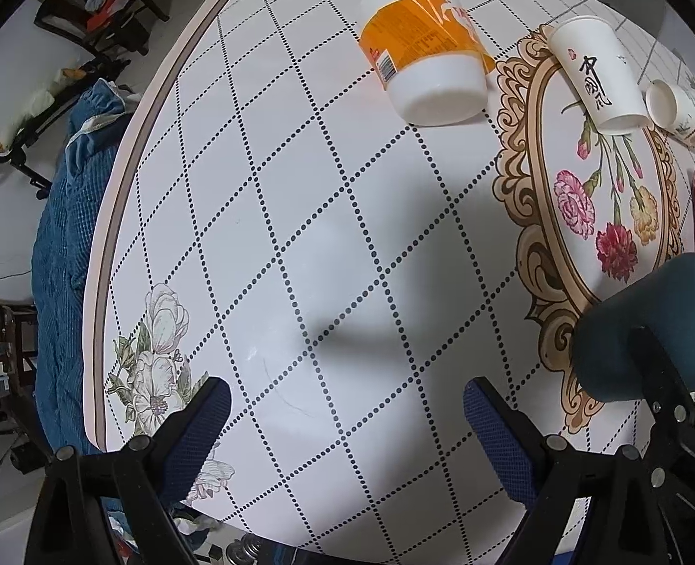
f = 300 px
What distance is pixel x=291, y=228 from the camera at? 19.3 centimetres
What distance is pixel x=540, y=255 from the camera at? 17.0 centimetres
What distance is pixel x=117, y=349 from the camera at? 21.3 centimetres
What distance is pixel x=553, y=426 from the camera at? 16.0 centimetres
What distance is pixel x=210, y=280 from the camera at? 20.0 centimetres
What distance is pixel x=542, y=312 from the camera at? 16.8 centimetres
